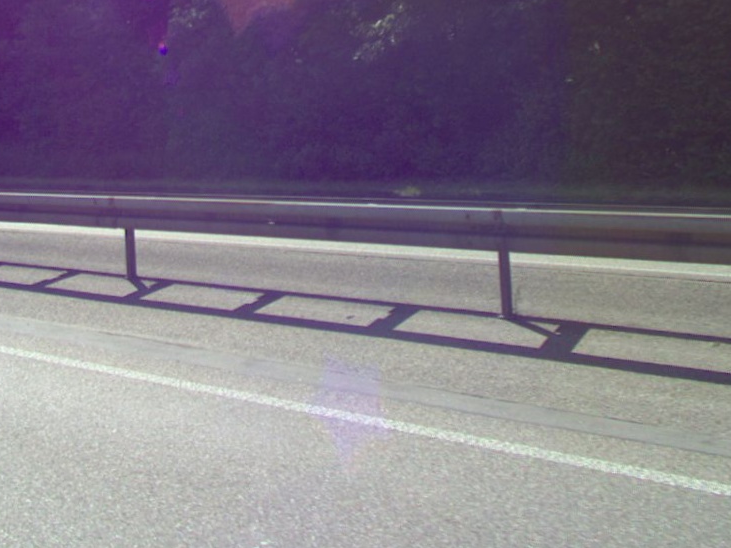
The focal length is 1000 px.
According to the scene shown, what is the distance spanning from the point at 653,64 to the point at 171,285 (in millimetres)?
15516

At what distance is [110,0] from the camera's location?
103 ft

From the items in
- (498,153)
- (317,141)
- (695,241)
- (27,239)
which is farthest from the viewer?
(317,141)

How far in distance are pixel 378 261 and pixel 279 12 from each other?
17323mm

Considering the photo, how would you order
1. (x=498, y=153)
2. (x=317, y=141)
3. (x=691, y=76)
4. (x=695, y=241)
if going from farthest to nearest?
(x=317, y=141), (x=498, y=153), (x=691, y=76), (x=695, y=241)

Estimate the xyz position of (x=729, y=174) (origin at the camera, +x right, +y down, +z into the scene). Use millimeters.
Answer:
(7184, -2037, 21706)

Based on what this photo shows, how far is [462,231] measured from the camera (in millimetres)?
7794

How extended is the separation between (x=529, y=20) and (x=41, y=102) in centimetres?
1759

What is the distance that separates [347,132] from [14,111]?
1386cm

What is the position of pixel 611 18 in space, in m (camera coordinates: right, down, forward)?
(5.30, -5.46, 22.67)

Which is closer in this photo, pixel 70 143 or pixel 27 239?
pixel 27 239

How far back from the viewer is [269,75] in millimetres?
27337

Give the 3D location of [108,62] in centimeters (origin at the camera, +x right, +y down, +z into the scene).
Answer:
(-811, -646, 3052)

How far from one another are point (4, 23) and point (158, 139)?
34.7 ft

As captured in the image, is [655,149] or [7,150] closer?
[655,149]

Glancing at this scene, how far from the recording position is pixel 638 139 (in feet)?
73.1

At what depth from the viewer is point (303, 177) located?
26.7 meters

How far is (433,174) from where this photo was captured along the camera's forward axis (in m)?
24.8

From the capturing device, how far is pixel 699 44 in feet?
71.2

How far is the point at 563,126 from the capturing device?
2335 centimetres

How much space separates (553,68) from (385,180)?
15.6 ft

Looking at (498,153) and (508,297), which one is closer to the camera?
(508,297)

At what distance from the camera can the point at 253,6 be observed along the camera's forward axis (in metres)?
27.8
